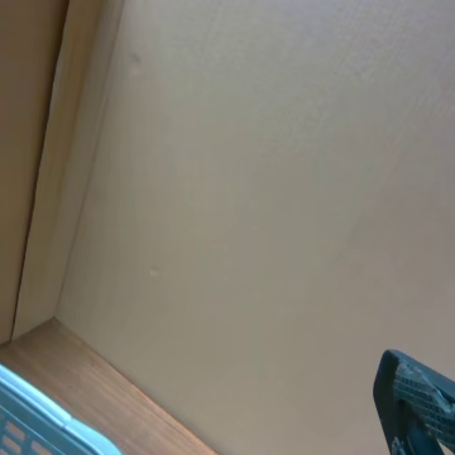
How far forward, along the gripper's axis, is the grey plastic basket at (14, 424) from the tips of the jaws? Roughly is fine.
8 in

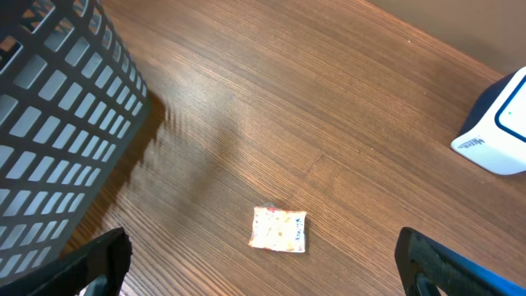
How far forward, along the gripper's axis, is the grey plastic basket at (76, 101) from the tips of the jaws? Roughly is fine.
7 in

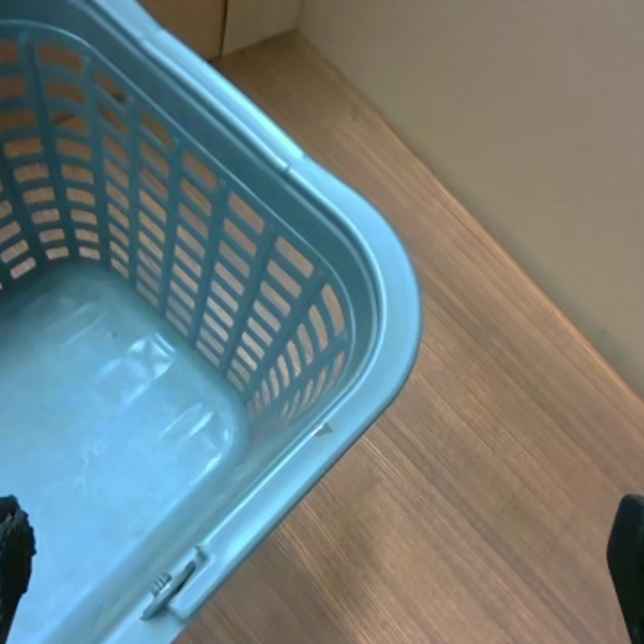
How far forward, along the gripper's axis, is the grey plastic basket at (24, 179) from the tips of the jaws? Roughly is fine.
13 in

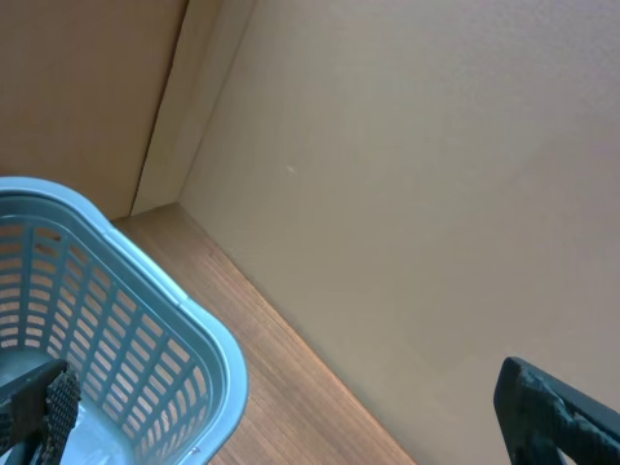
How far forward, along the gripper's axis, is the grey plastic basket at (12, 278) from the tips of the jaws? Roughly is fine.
12 in

